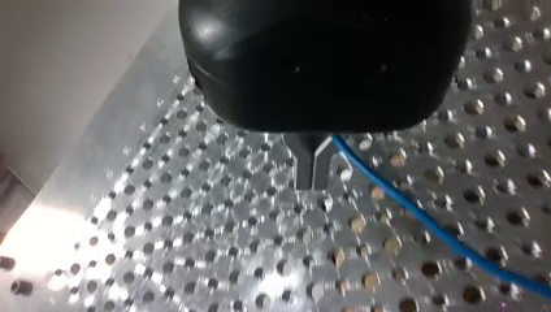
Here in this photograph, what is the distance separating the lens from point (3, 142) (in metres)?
1.419

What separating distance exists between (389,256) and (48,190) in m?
0.246

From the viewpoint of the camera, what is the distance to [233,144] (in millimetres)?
248

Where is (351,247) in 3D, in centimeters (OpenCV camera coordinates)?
(3.6, 4.0, 20.1)

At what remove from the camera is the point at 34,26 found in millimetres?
1599

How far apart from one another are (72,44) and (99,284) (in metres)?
1.483

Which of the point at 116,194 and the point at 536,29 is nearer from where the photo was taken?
the point at 536,29

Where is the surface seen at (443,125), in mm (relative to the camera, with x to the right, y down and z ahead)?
(85, -22, 205)

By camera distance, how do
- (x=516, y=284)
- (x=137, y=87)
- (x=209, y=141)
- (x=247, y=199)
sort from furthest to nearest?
(x=137, y=87)
(x=209, y=141)
(x=247, y=199)
(x=516, y=284)

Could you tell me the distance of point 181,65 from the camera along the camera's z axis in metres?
0.285

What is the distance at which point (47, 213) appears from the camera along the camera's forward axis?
0.284 meters

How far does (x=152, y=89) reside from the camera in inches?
11.35

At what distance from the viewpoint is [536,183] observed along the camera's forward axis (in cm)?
18.1

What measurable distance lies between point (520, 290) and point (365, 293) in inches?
2.59

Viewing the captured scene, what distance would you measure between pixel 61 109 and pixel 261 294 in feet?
4.618

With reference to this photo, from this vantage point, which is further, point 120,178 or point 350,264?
point 120,178

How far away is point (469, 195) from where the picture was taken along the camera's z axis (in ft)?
0.623
